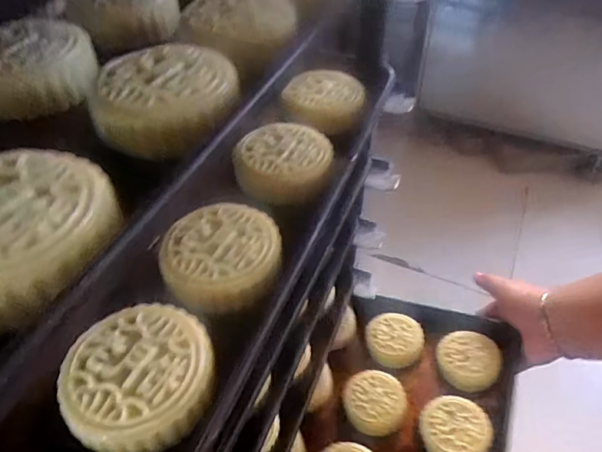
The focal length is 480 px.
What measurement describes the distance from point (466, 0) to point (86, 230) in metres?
2.209

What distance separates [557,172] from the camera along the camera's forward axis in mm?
1496

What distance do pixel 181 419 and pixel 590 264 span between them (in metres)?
1.789

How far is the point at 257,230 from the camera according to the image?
0.288m

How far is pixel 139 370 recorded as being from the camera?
22.3 centimetres

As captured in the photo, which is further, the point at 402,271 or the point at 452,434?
the point at 402,271

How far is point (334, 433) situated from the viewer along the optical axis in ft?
1.869

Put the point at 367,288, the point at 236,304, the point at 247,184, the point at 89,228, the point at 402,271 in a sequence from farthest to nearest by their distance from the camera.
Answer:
the point at 402,271, the point at 367,288, the point at 247,184, the point at 236,304, the point at 89,228

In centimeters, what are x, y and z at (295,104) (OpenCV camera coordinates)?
(-0.5, -10.2, 40.3)

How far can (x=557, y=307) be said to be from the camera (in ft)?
1.582

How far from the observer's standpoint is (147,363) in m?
0.226

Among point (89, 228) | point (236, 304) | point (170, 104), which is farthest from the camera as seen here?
point (236, 304)

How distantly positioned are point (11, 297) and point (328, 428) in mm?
492

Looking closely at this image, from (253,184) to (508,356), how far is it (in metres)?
0.416

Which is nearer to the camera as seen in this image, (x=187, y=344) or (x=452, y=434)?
(x=187, y=344)

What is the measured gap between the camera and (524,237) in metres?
1.593

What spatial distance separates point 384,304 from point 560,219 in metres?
1.202

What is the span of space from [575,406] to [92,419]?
1.069m

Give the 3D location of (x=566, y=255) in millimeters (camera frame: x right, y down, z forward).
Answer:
(914, 102, 1647)

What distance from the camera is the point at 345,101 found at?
39.5cm

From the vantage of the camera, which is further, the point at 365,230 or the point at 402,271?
the point at 402,271

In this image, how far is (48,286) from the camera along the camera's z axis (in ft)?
0.503

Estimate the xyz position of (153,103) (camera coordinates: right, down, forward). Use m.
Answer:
(-0.066, -0.055, 0.214)
